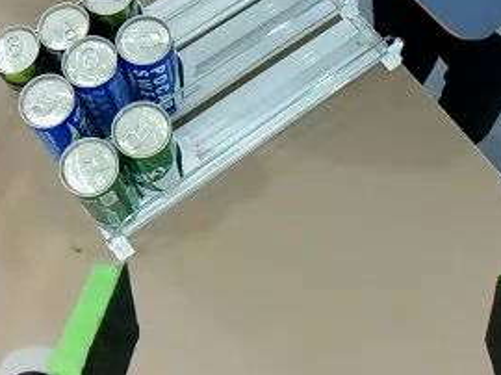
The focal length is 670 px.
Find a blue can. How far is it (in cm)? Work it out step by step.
Location: (93, 73)
Endpoints: (78, 96), (120, 71)
Span in the image = √((120 - 78)² + (96 - 71)²) = 49 px
True span ≈ 4.4 cm
Depth = focal length × true span / span in the image = 670 × 4.4 / 49 = 60.2 cm
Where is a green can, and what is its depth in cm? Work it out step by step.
Location: (143, 136)
Endpoints: (121, 153), (174, 140)
Span in the image = √((174 - 121)² + (153 - 140)²) = 55 px
True span ≈ 4.6 cm
Depth = focal length × true span / span in the image = 670 × 4.6 / 55 = 56.0 cm
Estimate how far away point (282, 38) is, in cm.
75.6
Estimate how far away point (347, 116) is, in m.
0.730
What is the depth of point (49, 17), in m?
0.612
